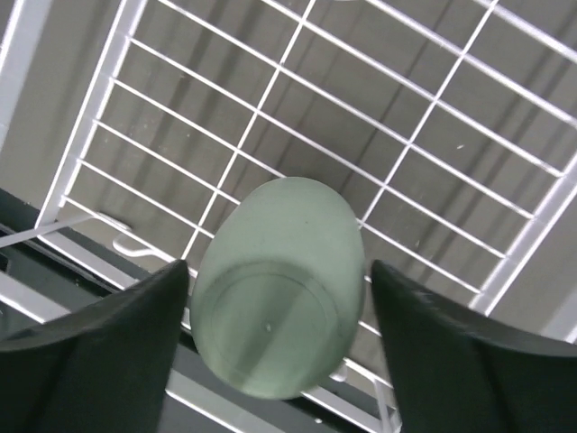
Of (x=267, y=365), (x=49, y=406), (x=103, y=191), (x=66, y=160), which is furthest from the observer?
(x=103, y=191)

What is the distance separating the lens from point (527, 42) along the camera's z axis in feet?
0.723

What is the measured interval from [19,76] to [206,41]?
12.0 centimetres

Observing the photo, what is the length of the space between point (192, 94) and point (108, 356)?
8.11 inches

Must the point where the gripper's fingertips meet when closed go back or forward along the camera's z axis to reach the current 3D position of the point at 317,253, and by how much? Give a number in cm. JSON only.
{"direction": "back", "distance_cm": 3.9}

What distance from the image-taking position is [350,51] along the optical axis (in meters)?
0.231

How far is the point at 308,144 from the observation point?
24.5cm

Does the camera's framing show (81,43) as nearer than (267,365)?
No

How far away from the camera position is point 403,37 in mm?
226

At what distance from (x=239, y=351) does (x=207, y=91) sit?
19.1 centimetres

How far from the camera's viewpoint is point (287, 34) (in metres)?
0.232

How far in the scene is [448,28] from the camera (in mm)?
223

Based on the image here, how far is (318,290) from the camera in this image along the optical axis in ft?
0.338

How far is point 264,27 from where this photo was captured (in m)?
0.232

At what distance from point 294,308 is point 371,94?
17.9 centimetres

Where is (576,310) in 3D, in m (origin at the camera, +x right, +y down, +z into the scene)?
(0.203, 0.064, 0.246)

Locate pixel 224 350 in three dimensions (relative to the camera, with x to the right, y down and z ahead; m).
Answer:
(-0.020, 0.041, 0.109)

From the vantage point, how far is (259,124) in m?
0.245

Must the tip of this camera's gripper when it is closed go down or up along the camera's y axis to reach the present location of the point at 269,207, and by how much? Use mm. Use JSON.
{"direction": "up", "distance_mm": 25}

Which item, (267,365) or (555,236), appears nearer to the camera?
(267,365)

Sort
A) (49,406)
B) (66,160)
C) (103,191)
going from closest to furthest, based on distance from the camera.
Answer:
(49,406) → (66,160) → (103,191)

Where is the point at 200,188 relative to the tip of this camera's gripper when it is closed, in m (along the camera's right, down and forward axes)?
(-0.060, -0.042, 0.109)

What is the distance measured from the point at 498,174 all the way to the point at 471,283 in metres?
0.079

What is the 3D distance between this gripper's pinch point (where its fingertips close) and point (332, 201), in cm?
4.5

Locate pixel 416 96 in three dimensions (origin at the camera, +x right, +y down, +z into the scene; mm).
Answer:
(84, -81, 232)

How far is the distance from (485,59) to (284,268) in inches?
8.33

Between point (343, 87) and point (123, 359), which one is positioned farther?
point (343, 87)
